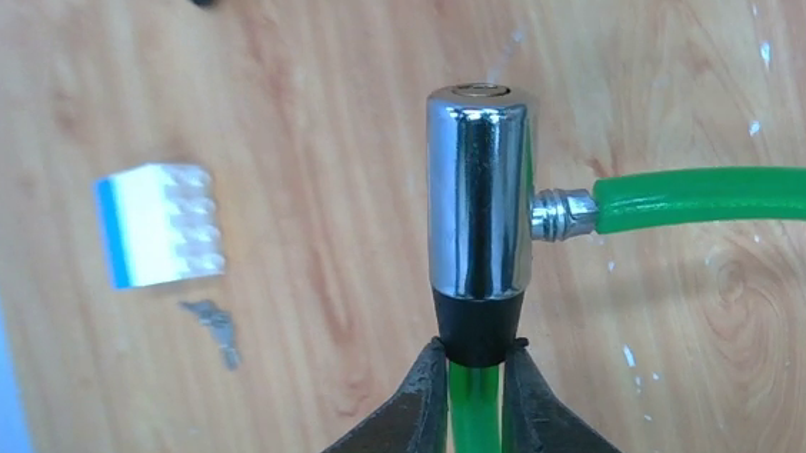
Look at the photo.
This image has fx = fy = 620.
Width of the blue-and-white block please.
around 0.066 m
